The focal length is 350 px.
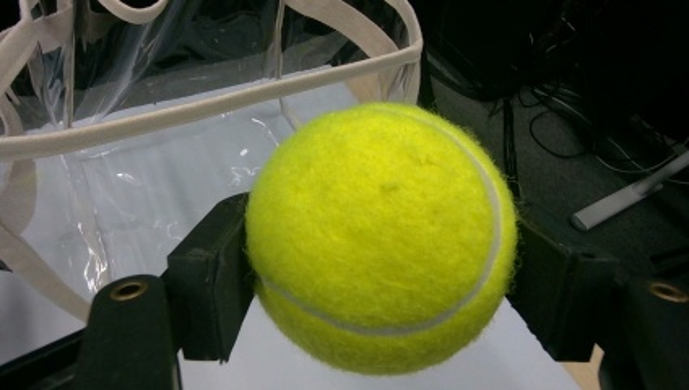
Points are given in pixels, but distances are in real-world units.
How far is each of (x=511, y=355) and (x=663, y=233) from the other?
139.2 centimetres

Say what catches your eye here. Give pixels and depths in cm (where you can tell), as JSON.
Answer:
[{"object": "clear plastic bag", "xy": [202, 93]}, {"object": "yellow tennis ball", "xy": [379, 236], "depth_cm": 6.9}]

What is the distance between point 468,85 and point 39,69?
159.7 centimetres

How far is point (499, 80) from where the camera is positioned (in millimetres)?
1508

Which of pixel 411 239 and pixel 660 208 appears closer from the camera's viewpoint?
pixel 411 239

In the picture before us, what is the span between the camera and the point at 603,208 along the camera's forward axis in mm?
1282

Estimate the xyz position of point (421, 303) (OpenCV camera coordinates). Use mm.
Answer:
(15, 21, 68)

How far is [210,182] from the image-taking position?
38.2cm

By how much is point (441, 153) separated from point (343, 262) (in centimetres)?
3.1

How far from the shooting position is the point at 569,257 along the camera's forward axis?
0.068 m

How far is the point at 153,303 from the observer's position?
0.198 feet

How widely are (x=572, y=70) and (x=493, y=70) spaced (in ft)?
1.668

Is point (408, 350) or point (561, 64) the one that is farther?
point (561, 64)

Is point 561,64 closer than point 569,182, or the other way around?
point 569,182

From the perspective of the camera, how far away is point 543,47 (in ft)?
5.105

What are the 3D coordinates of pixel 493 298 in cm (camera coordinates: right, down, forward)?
(3.1, 2.1, 7.2)

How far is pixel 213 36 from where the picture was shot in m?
0.351

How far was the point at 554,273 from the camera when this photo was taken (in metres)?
0.072
